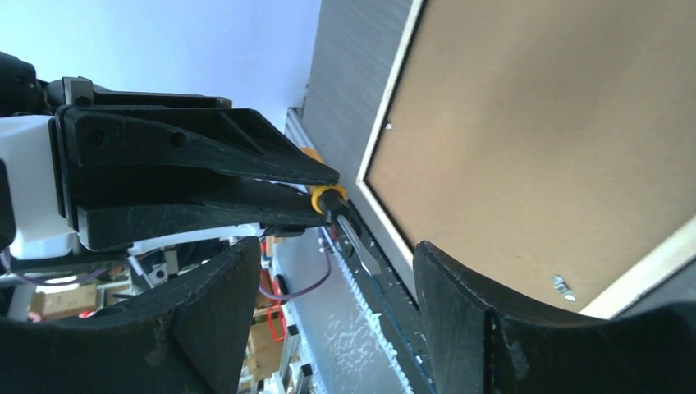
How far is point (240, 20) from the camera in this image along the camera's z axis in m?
0.68

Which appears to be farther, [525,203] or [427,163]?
[427,163]

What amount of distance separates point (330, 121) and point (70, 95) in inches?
20.31

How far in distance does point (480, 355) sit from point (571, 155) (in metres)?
0.24

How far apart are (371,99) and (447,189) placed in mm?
206

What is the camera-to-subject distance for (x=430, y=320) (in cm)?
11.7

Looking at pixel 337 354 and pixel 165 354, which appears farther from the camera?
pixel 337 354

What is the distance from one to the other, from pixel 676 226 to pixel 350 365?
0.59m

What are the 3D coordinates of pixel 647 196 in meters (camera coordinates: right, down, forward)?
(0.193, -0.003, 0.223)

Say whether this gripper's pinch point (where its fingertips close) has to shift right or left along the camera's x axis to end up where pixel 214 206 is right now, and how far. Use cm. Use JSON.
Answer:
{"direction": "left", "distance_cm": 6.4}

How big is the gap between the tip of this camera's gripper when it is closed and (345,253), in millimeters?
497

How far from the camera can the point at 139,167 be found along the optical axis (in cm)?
16.9

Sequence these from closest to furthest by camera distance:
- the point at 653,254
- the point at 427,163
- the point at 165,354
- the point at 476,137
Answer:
the point at 165,354, the point at 653,254, the point at 476,137, the point at 427,163

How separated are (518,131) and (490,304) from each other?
263 millimetres

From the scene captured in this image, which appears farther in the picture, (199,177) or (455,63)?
(455,63)

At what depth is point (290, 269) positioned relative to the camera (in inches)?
38.16

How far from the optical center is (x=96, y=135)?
0.15 meters

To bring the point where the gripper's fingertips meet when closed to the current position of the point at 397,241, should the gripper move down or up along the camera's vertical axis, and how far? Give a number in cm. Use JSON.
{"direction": "down", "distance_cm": 3.5}

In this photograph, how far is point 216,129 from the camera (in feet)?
0.66

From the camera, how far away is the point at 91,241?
166 mm

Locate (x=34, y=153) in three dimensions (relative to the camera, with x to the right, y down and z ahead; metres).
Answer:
(-0.137, -0.021, 0.156)

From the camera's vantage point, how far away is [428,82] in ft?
1.29

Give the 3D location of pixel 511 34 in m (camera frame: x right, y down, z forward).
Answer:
(0.141, -0.140, 0.295)

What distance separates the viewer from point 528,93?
288mm

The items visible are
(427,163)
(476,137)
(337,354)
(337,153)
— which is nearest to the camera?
(476,137)

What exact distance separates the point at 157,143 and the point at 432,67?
1.024 ft

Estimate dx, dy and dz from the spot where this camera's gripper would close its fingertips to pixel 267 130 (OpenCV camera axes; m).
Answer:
(-0.044, -0.061, 0.067)
